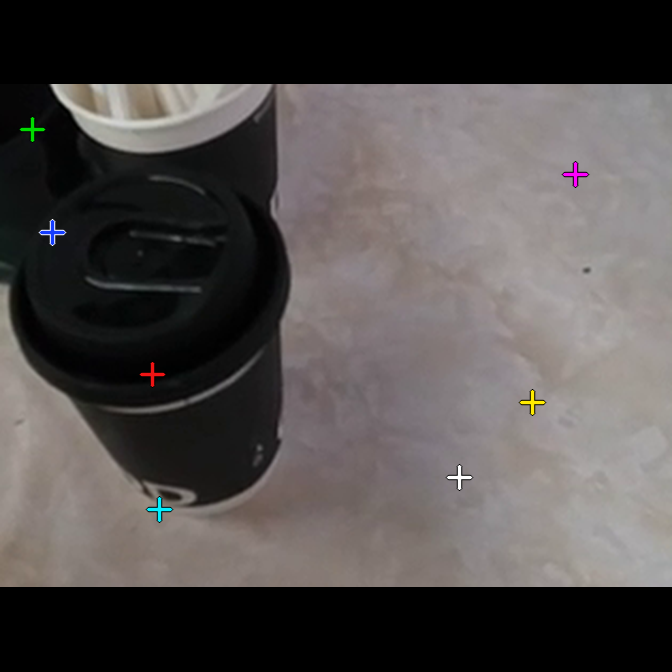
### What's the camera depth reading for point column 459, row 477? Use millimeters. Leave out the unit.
408

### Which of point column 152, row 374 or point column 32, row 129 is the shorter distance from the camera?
point column 152, row 374

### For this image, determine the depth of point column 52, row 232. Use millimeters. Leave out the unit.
337

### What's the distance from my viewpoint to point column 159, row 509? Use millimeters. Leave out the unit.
410

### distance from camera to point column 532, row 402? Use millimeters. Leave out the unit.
424

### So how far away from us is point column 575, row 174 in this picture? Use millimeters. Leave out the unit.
491

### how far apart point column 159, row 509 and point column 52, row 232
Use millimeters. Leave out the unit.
126

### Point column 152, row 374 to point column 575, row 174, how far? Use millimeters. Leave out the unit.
256

